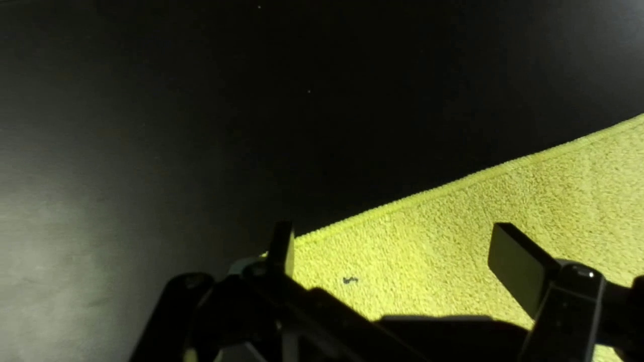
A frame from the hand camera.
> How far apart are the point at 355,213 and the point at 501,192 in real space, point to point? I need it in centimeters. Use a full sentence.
A string stretched from the point at 355,213 to the point at 501,192 would measure 9.1 cm.
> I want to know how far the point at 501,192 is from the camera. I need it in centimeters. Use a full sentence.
In this image, the depth of the point at 501,192 is roughly 22.5 cm.
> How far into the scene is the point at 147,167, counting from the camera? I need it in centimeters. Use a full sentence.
The distance from the camera to the point at 147,167 comes out to 19.4 cm.
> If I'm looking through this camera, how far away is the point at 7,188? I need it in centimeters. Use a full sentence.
The distance from the camera to the point at 7,188 comes out to 18.4 cm.
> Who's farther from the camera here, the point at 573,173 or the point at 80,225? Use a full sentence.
Of the point at 573,173 and the point at 80,225, the more remote from the camera is the point at 573,173.
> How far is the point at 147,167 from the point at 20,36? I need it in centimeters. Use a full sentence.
As the crow flies, the point at 147,167 to the point at 20,36 is 8.2 cm.
